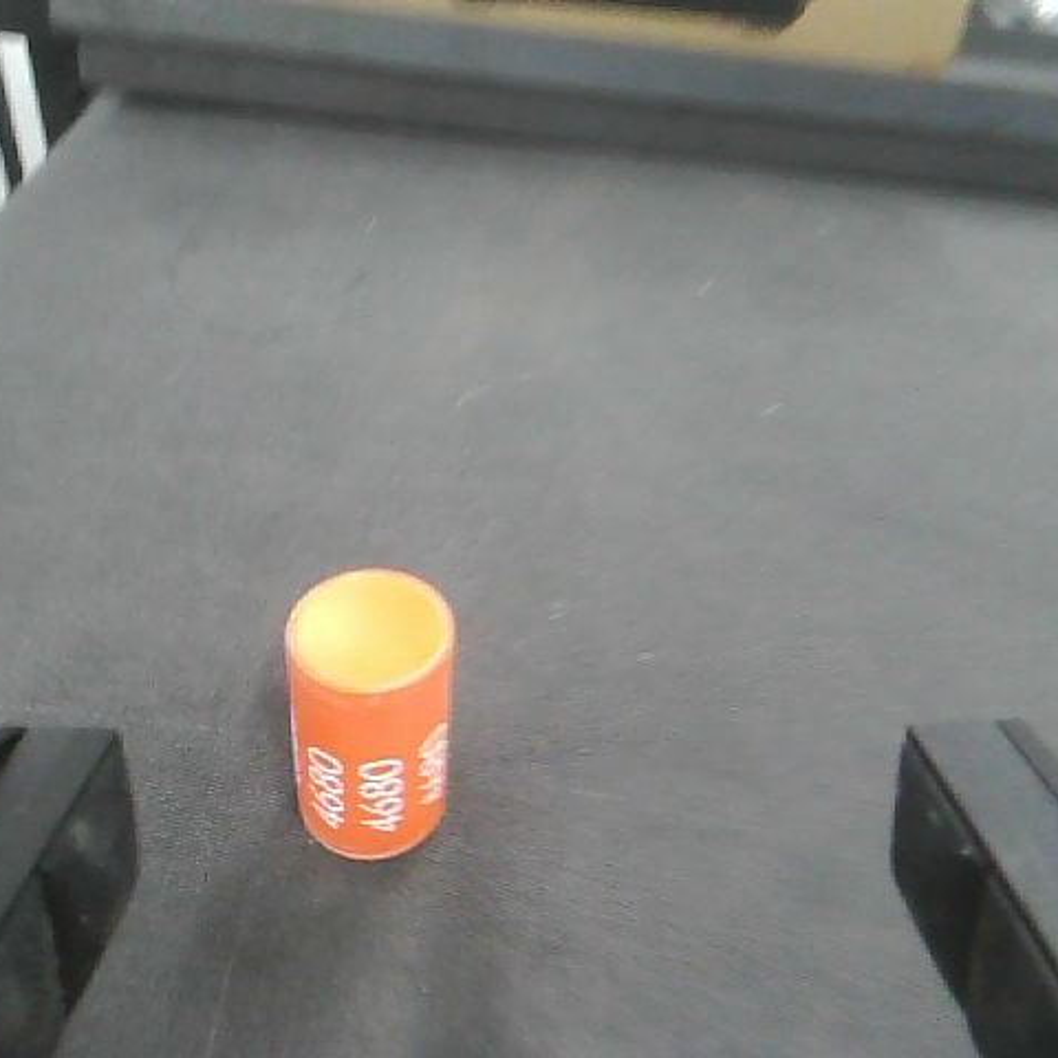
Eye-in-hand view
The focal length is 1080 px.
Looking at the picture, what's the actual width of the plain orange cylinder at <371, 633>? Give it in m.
0.042
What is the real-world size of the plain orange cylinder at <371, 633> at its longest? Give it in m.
0.088
